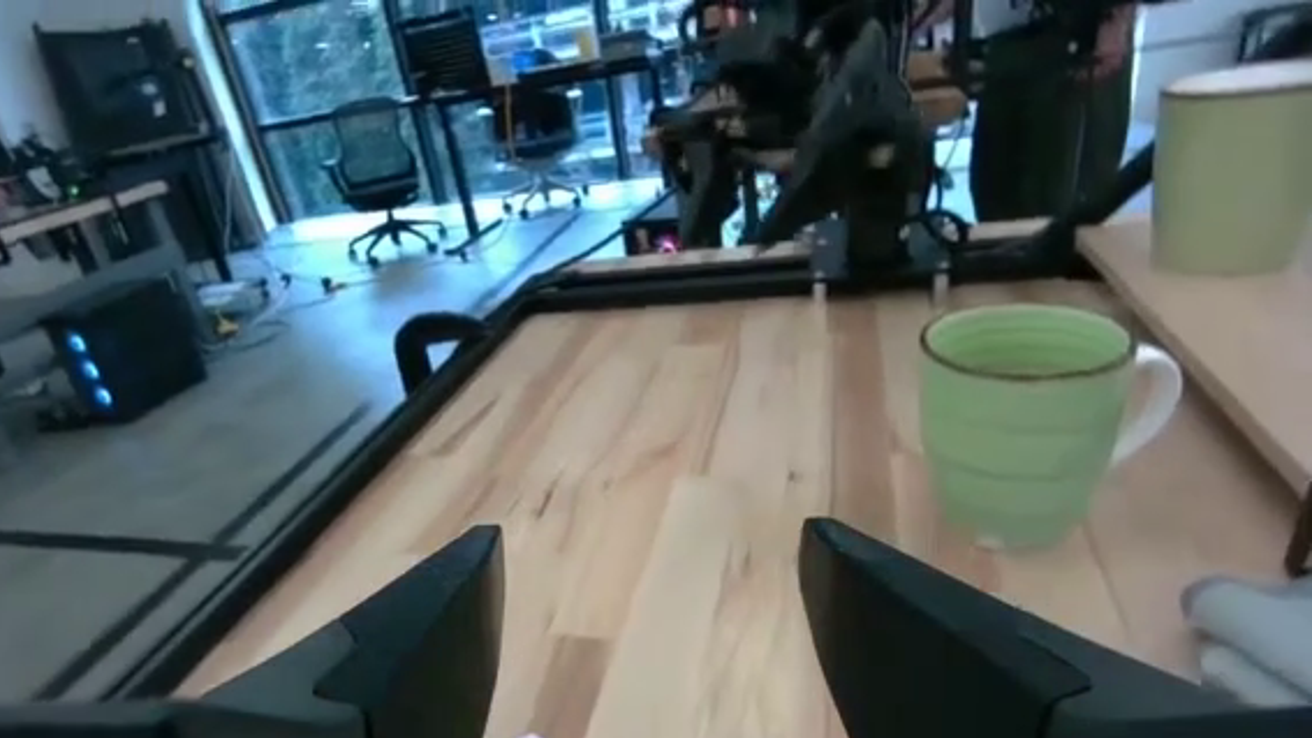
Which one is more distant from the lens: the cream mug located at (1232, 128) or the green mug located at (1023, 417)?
The cream mug
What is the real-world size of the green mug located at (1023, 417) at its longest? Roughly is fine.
0.12m
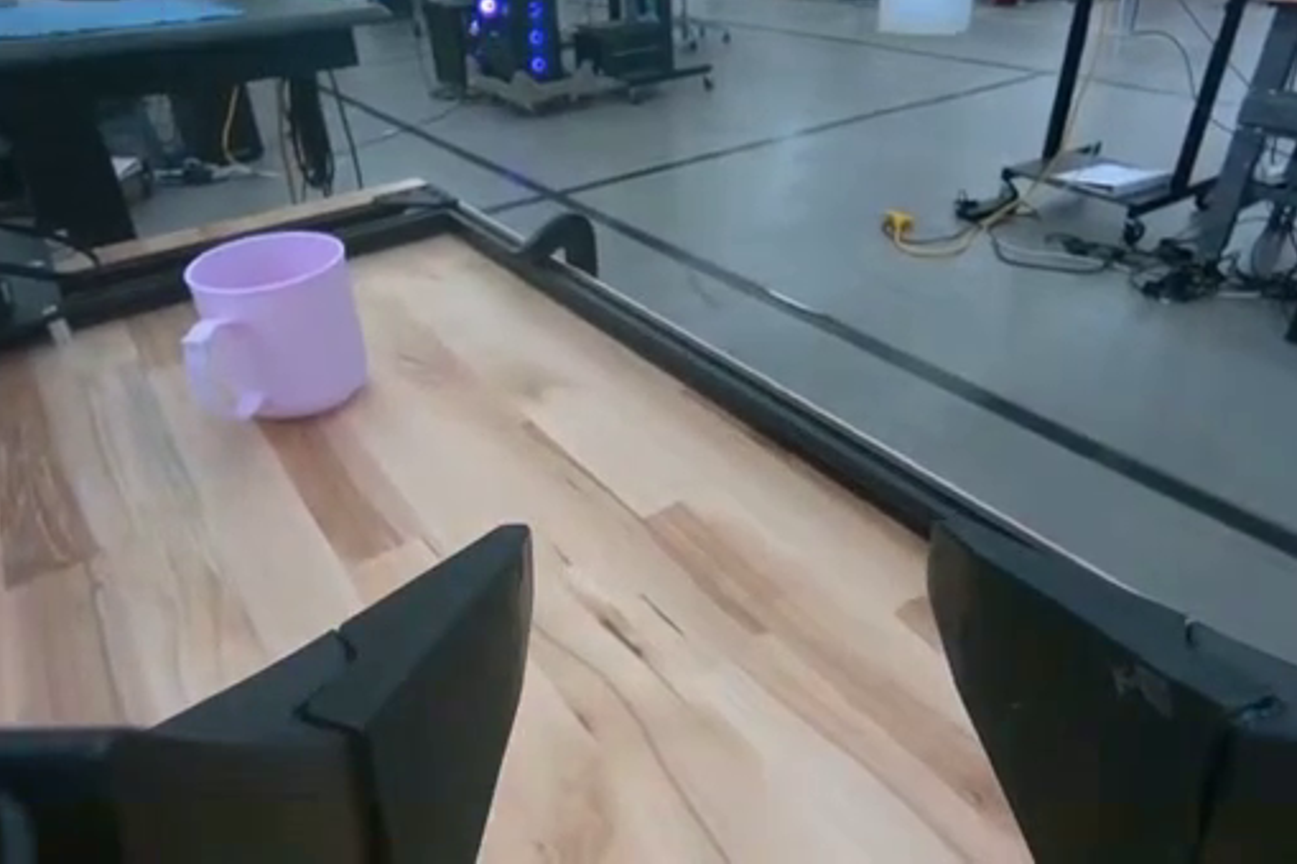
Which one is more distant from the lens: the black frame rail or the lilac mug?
The black frame rail
